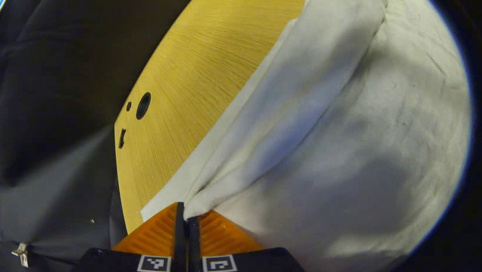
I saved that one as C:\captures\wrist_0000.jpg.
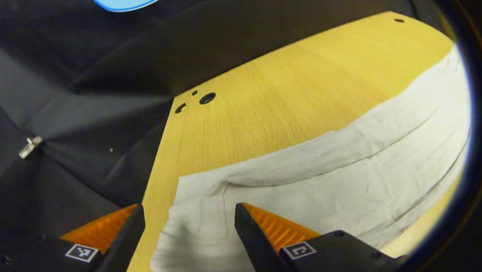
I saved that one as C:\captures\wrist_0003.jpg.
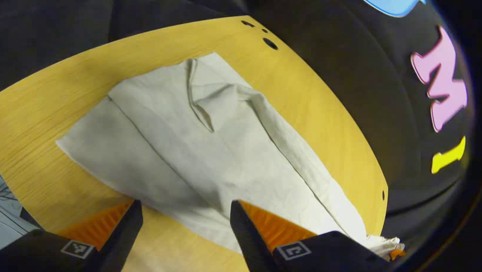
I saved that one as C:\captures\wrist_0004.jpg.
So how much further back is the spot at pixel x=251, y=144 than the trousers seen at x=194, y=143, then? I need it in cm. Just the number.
5.0
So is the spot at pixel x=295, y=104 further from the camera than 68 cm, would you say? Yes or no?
No.
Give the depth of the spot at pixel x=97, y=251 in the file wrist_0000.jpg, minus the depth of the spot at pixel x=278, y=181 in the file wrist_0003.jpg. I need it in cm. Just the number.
-18.3
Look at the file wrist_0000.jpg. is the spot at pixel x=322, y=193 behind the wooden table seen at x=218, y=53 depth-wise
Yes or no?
No.
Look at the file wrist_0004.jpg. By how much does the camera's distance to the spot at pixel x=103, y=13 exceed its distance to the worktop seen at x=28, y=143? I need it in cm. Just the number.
21.8
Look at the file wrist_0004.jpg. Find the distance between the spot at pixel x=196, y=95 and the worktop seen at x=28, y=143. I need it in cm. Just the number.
19.1
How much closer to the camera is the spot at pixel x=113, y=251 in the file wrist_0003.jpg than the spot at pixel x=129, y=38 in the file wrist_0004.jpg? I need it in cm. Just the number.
14.3
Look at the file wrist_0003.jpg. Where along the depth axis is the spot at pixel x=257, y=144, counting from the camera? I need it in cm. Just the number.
31.6
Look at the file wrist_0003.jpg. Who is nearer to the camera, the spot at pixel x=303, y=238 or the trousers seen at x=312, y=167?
spot at pixel x=303, y=238
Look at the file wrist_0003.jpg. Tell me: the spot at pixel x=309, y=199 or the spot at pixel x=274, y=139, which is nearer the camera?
spot at pixel x=309, y=199
